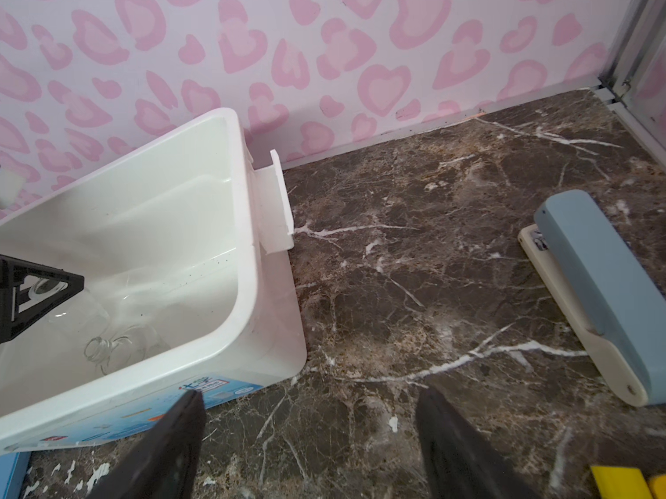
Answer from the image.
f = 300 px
**Question:** If someone looks at a mirrored copy of this photo, which side, left or right, should they search for the blue stapler?
**Answer:** left

**Question:** Quick one, camera's view: which side of the blue stapler is farther from the gripper, right or left?
**Answer:** right

